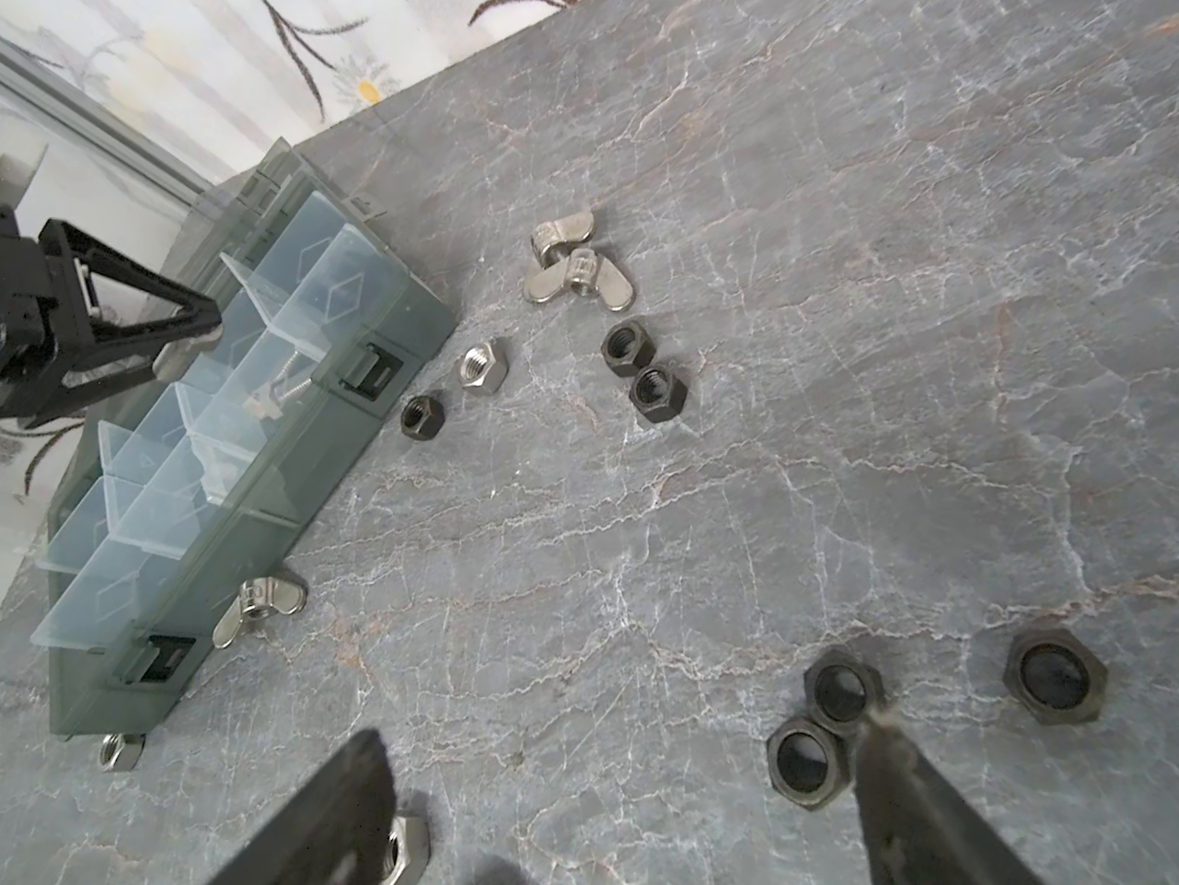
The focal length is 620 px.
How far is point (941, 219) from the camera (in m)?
0.23
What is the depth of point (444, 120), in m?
0.47
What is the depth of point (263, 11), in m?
0.53
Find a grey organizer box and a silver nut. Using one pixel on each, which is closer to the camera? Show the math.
Grey organizer box: at (207, 468), depth ~ 33.5 cm
Silver nut: at (416, 859), depth ~ 23.8 cm
Comparison: 23.8 < 33.5
Closer to the camera: silver nut
